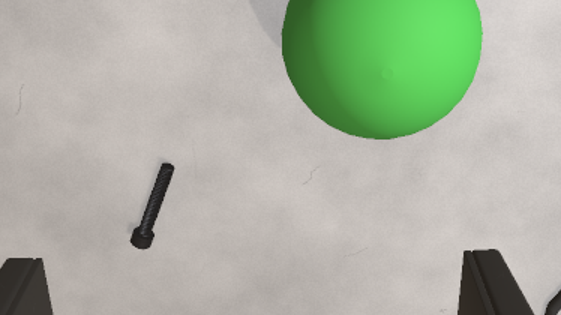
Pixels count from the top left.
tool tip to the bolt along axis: 18 cm
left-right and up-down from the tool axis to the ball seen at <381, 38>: right: 3 cm, up: 0 cm
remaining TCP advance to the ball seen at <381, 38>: 12 cm
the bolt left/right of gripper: left
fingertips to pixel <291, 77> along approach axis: 14 cm
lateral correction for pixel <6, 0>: left
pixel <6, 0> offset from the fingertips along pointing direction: 19 cm
